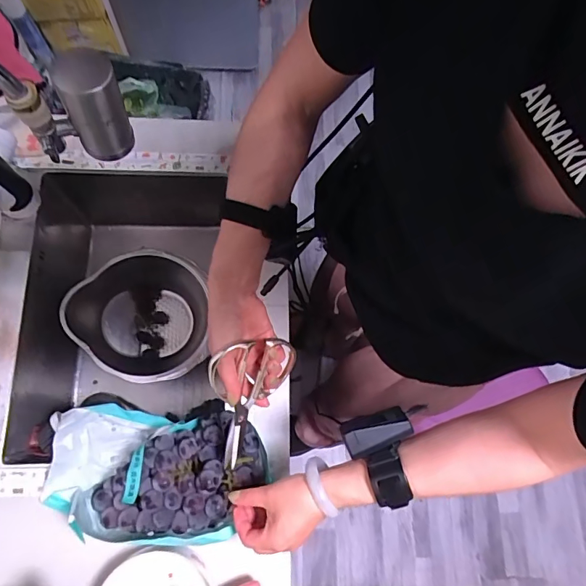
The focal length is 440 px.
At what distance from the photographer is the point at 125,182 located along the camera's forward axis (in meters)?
0.733

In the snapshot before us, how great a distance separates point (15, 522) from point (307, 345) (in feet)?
2.981

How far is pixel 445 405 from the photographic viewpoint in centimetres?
58.6

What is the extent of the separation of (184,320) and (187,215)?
20.3 cm

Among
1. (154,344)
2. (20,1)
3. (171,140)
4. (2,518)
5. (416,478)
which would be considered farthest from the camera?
(20,1)

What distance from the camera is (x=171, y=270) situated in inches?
31.26

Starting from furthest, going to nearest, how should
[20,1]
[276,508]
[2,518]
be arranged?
1. [20,1]
2. [2,518]
3. [276,508]

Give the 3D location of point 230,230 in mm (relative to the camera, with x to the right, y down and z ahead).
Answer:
(-65, -65, 453)

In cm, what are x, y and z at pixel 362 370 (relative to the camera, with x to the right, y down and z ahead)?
(10.5, 11.6, 65.6)

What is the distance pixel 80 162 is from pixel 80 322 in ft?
0.871

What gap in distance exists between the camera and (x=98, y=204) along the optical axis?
2.614ft

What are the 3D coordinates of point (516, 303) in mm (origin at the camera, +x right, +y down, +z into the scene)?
(153, 7, 299)

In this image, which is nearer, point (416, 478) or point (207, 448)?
point (416, 478)

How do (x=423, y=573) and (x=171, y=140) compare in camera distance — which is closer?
(x=171, y=140)

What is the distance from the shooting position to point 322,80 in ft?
1.302

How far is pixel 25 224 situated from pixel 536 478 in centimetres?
75.9

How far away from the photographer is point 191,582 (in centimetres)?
57.0

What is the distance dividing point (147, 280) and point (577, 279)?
70.3cm

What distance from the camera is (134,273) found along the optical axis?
30.72 inches

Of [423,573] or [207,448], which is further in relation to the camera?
[423,573]

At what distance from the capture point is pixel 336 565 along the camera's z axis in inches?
50.06

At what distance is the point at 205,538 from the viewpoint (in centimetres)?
50.7

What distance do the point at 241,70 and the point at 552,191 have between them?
1.559 m
